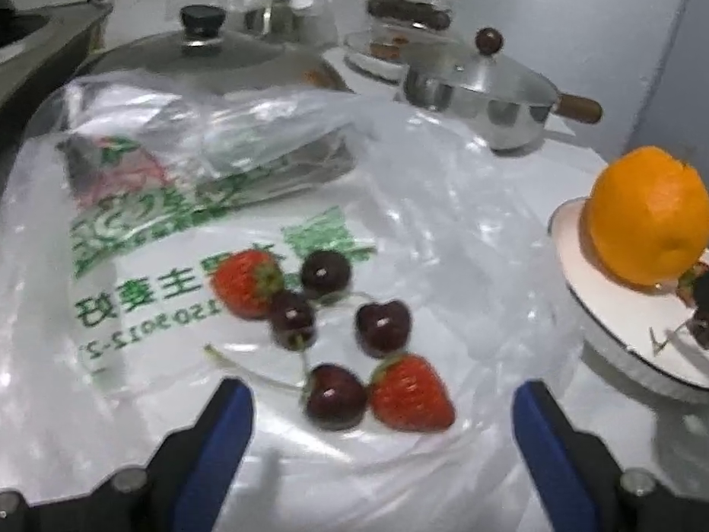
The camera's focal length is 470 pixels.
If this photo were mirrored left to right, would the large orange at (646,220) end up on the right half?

no

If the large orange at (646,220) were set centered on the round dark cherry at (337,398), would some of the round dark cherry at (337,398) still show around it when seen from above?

no

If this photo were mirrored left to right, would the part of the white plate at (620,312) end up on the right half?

no

